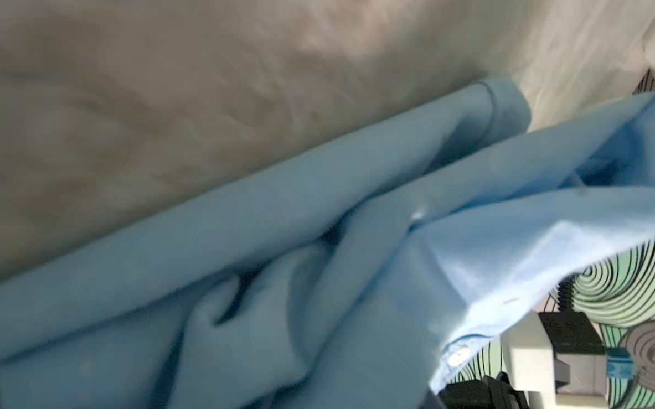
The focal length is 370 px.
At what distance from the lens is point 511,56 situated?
12.5cm

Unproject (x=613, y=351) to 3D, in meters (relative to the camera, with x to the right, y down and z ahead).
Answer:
(0.159, 0.075, 0.220)

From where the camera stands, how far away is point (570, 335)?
214 mm

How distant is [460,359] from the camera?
116mm

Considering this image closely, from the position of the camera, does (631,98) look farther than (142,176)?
Yes

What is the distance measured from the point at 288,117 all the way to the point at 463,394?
0.268 metres

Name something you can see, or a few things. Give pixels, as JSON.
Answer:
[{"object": "shirt", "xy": [197, 310]}]

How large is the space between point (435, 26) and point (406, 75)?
1.2 centimetres

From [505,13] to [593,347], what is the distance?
182 mm

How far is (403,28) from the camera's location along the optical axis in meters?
0.075

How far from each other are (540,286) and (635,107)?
1.89 inches

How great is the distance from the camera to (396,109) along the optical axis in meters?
0.092

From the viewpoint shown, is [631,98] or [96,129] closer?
[96,129]

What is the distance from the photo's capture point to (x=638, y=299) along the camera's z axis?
62.1 centimetres

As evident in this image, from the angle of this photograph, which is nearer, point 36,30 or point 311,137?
point 36,30

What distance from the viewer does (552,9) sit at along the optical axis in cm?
12.8

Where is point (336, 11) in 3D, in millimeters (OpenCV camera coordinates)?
(2, -31, 60)

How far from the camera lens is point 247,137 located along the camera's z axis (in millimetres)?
63
